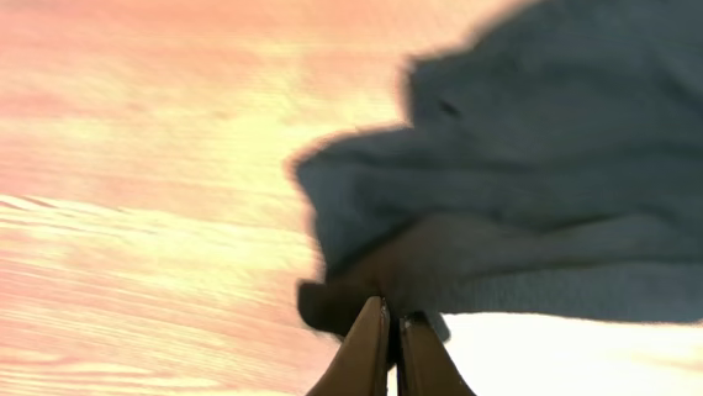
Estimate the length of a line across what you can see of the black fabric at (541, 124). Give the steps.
Physical size ≈ 33.3 cm
Edges: (537, 2), (548, 313)
Size in the image = √((548 - 537)² + (313 - 2)²) = 311 px
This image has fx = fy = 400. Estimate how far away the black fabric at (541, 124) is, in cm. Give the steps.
Depth = focal length · physical size / size in the image = 400 · 33.3 / 311 = 42.8 cm
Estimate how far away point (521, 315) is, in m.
0.399
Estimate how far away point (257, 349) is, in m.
0.413
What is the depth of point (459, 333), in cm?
40.1
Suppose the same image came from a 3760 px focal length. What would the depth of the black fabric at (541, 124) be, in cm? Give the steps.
Depth = focal length · physical size / size in the image = 3760 · 33.3 / 311 = 402.6 cm
